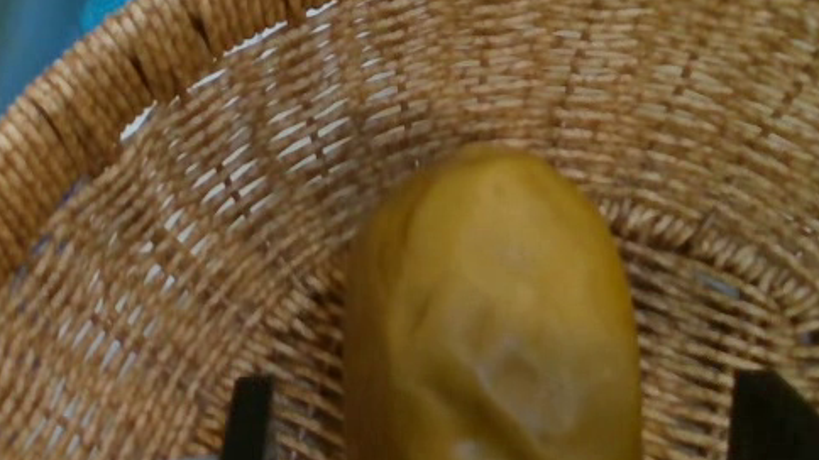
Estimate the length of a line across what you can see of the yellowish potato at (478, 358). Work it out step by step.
True span: about 5.6 cm
Edges: (344, 358), (640, 358)
Span in the image = 640 - 344 = 296 px
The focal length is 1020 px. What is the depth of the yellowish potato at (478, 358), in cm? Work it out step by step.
Distance from the camera = focal length * true span / span in the image = 1020 * 5.6 / 296 = 19.3 cm
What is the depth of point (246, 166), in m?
0.235
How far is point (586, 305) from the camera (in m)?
0.185
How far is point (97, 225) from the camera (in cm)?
21.7
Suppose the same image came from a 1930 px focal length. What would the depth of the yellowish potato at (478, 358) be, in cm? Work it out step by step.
Distance from the camera = focal length * true span / span in the image = 1930 * 5.6 / 296 = 36.5 cm
